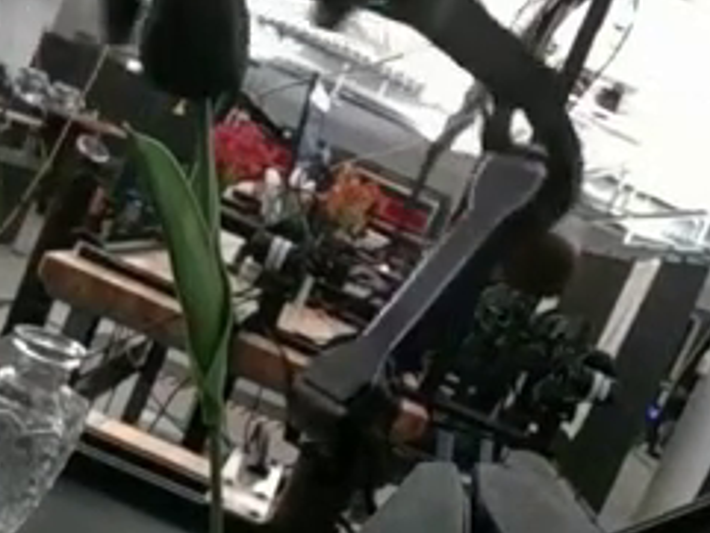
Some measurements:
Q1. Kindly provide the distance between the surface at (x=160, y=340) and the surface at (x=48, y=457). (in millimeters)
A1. 1253 mm

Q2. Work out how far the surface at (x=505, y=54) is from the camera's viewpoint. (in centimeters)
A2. 71.8 cm

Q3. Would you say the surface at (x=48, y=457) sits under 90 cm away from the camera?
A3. Yes

